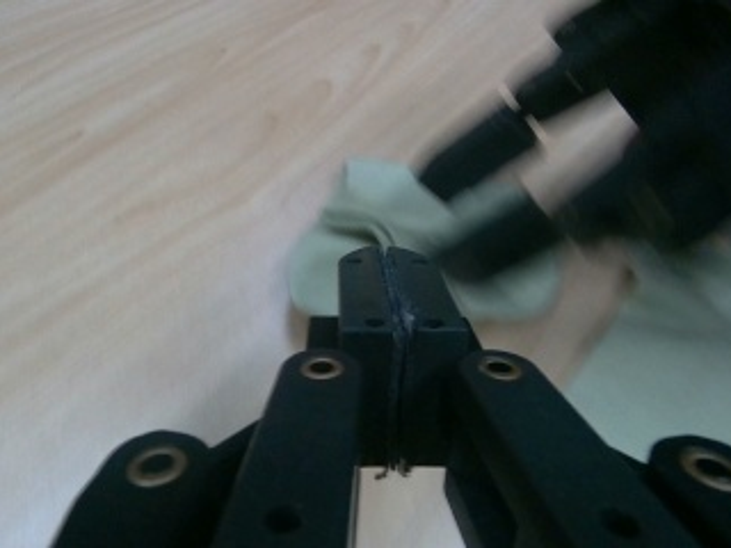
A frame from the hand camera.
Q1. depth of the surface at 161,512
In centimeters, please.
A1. 5.0 centimeters

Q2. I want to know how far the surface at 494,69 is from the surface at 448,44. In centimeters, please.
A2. 3.5 centimeters

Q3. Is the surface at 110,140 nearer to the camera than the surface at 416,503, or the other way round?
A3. The surface at 416,503

